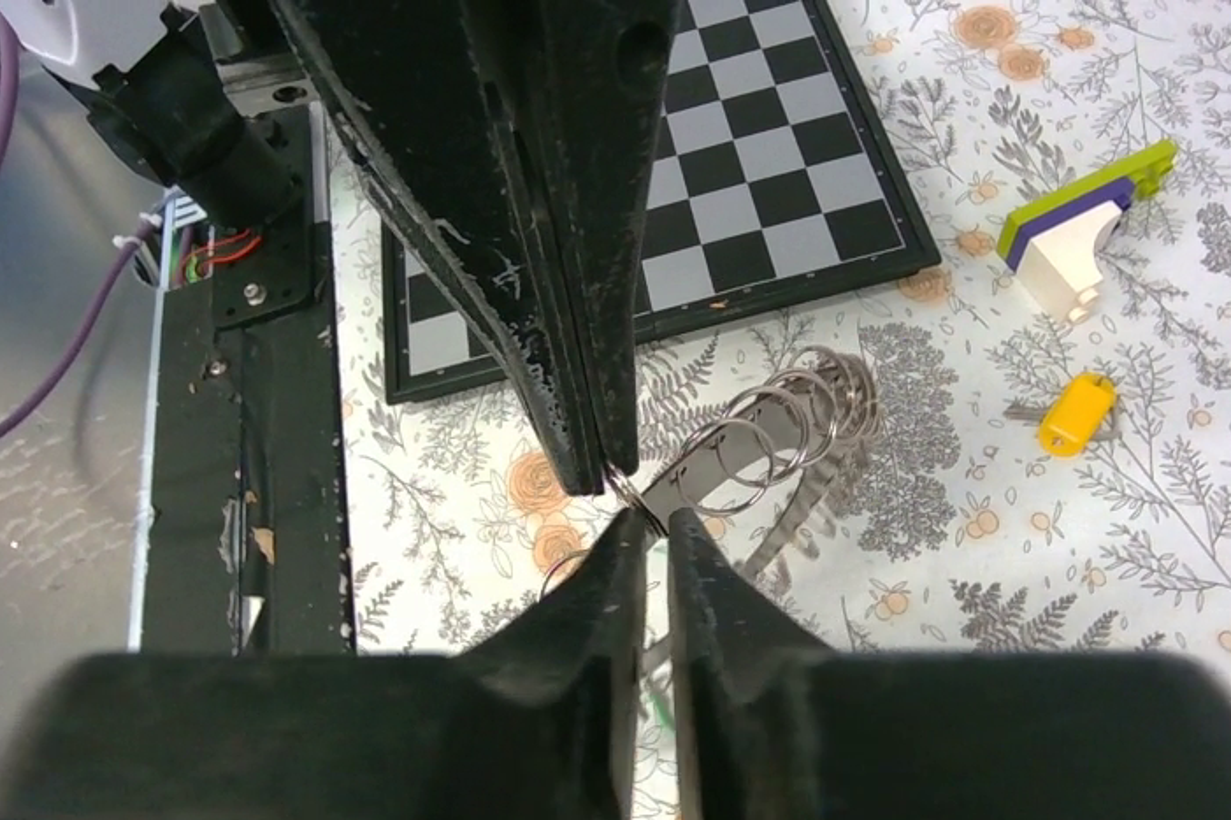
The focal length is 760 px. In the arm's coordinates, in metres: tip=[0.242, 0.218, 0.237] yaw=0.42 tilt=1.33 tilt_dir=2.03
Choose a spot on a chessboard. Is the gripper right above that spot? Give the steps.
Chessboard: pixel (785, 227)
Where the gripper would land: (744, 682)
Gap right in the picture ≈ 0.039 m
Gap up in the picture ≈ 0.243 m
Picture right, in the arm's axes = (cos(yaw), sin(yaw)) = (cos(0.42), sin(0.42)) = (0.913, 0.408)
Picture up, in the arm's axes = (-sin(yaw), cos(yaw)) = (-0.408, 0.913)
Move = gap right × picture right + gap up × picture up = 0.039 × (0.913, 0.408) + 0.243 × (-0.408, 0.913) = (-0.064, 0.238) m
Goal = tip + move = (0.242, 0.218) + (-0.064, 0.238) = (0.178, 0.456) m
Distance to move = √((-0.064)² + 0.238²) = 0.246 m
Lined up (within 0.02 m)? 0.246 ≥ 0.02, so no
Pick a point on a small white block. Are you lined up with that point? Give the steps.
Small white block: pixel (1059, 273)
Where the gripper would land: (744, 682)
Gap right in the picture ≈ 0.171 m
Gap up in the picture ≈ 0.187 m
Picture right, in the arm's axes = (cos(yaw), sin(yaw)) = (cos(0.42), sin(0.42)) = (0.913, 0.408)
Picture up, in the arm's axes = (-sin(yaw), cos(yaw)) = (-0.408, 0.913)
Move = gap right × picture right + gap up × picture up = 0.171 × (0.913, 0.408) + 0.187 × (-0.408, 0.913) = (0.080, 0.240) m
Goal = tip + move = (0.242, 0.218) + (0.080, 0.240) = (0.322, 0.458) m
Distance to move = √(0.080² + 0.240²) = 0.253 m
Lined up (within 0.02 m)? 0.253 ≥ 0.02, so no
